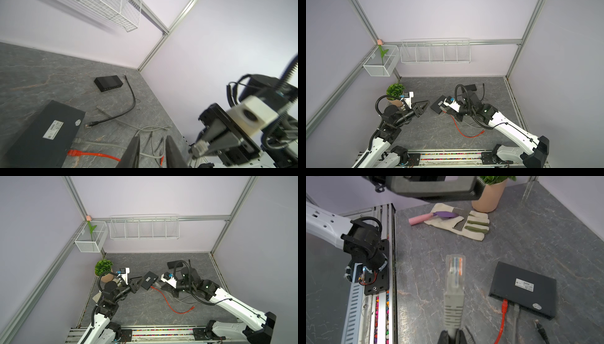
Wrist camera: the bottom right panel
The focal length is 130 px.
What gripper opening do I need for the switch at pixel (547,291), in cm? 10.5
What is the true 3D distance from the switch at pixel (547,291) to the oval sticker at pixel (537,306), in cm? 5.1
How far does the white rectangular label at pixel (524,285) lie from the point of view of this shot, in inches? 14.5
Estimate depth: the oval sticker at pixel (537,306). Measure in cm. 33.7
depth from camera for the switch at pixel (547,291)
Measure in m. 0.354
